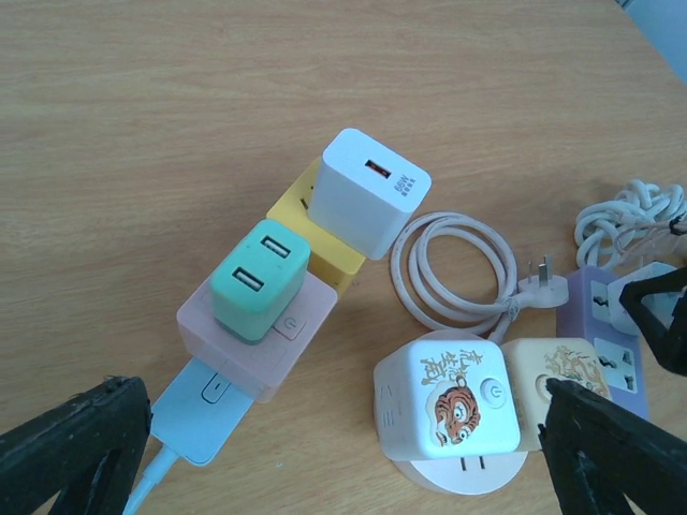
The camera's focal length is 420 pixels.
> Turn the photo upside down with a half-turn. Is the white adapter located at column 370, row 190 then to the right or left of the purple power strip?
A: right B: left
A: right
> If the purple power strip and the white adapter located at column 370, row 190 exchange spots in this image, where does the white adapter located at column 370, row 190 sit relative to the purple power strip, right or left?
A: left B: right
B: right
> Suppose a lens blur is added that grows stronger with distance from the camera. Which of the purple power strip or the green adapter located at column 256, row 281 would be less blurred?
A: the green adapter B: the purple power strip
A: the green adapter
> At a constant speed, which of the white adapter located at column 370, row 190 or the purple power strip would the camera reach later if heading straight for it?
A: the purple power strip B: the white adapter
A: the purple power strip
